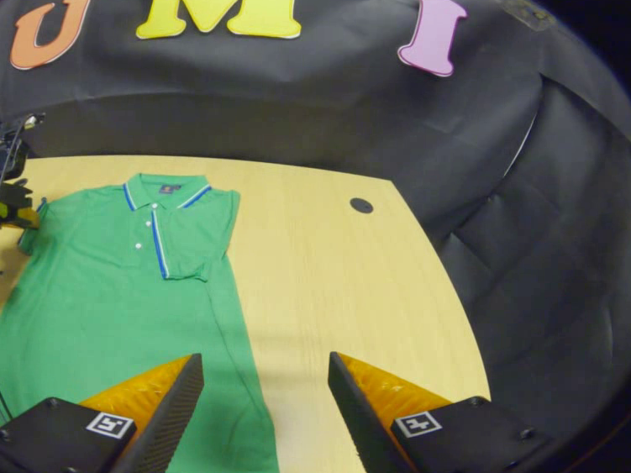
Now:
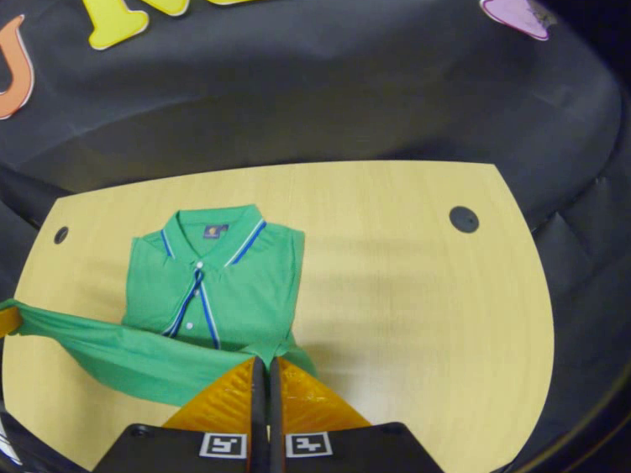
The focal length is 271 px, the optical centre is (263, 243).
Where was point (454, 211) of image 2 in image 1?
[355, 201]
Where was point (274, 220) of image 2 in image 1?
[217, 187]
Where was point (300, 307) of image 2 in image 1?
[233, 242]
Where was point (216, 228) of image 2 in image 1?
[170, 187]
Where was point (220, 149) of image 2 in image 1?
[184, 138]
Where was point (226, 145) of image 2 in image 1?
[190, 135]
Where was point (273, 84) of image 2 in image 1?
[242, 94]
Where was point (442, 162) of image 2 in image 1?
[349, 174]
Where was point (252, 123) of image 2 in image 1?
[216, 121]
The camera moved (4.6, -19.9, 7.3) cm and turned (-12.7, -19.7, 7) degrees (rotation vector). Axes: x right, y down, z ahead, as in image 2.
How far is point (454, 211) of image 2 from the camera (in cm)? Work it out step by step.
Match in image 1: (355, 201)
Lens distortion: too large to triangulate
Estimated depth ≈ 36.5 cm
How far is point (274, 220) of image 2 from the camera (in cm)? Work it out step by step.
Match in image 1: (217, 187)
Lens distortion: too large to triangulate
Estimated depth ≈ 42.7 cm
